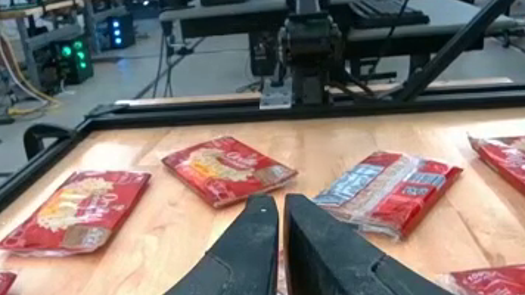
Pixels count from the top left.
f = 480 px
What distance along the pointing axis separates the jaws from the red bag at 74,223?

0.316 m

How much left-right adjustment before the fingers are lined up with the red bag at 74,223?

left: 0.174 m

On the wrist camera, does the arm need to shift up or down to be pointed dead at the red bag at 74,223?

down

